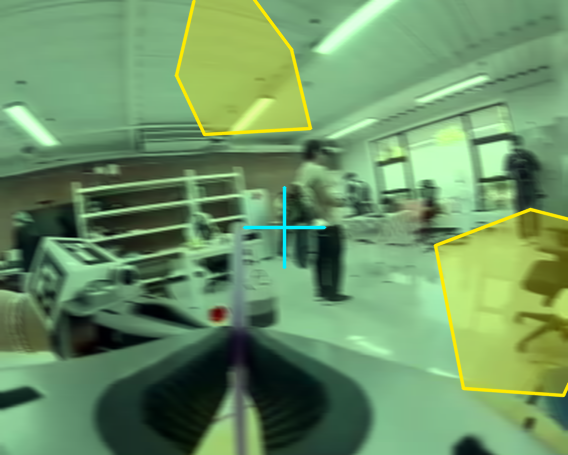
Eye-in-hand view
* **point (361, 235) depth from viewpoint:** 2.9 meters
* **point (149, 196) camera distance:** 3.7 meters
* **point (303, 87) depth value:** 3.2 meters
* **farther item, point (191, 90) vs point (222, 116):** point (222, 116)
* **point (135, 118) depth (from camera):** 2.5 meters
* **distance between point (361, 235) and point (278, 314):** 1.5 meters
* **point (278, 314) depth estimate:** 2.5 meters
